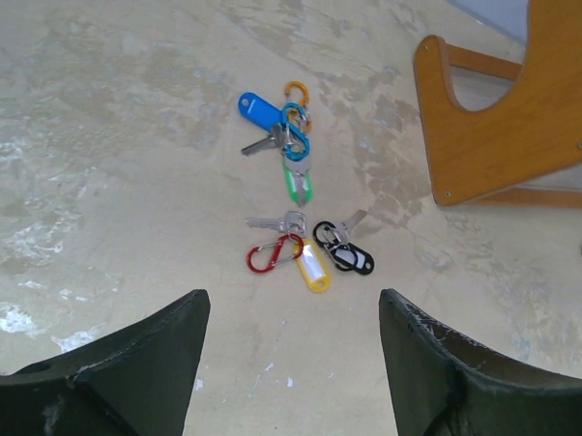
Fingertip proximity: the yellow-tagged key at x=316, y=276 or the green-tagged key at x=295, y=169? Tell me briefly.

Nearer: the yellow-tagged key

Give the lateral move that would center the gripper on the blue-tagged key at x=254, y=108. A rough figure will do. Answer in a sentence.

It comes to 4 cm left.

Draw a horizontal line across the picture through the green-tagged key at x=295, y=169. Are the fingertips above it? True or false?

False.

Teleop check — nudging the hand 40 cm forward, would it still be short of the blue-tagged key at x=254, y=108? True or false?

False

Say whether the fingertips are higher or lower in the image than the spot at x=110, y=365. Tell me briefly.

The fingertips are higher in the image.

